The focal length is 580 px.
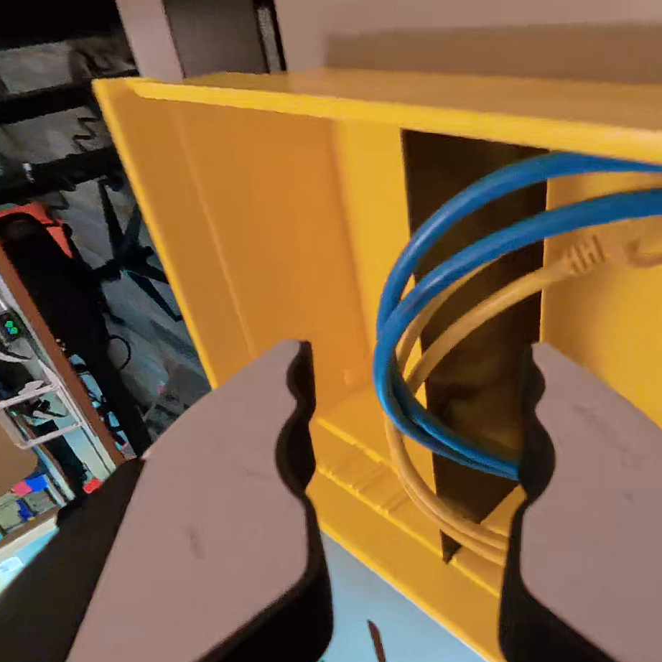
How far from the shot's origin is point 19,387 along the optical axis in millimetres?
2072

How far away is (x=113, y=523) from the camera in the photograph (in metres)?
0.083

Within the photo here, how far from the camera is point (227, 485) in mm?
87

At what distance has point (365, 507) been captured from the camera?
0.986 ft

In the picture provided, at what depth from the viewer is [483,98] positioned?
0.141m

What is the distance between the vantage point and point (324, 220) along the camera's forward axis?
323 millimetres

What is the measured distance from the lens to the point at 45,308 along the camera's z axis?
175.4 centimetres

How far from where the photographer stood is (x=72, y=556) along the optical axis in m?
0.078

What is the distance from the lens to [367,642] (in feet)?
2.074

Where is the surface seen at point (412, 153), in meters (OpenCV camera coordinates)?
(0.025, -0.049, 0.169)
